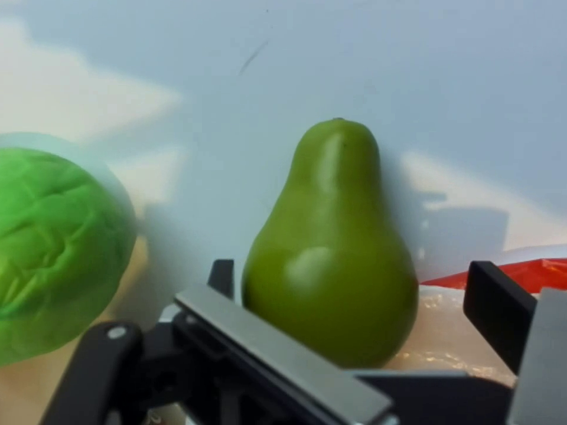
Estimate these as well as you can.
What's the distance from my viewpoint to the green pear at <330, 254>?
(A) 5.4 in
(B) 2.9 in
(A) 5.4 in
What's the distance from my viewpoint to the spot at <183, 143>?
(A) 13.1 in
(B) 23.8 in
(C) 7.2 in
(C) 7.2 in
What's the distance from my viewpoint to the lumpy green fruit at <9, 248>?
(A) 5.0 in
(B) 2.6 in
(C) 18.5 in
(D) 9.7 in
(A) 5.0 in
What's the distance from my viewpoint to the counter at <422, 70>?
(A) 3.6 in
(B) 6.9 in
(B) 6.9 in
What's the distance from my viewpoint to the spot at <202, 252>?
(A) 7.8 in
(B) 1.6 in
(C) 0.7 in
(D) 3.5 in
(A) 7.8 in
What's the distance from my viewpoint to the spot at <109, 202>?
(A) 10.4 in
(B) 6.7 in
(B) 6.7 in
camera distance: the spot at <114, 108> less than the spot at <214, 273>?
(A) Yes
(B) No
(B) No
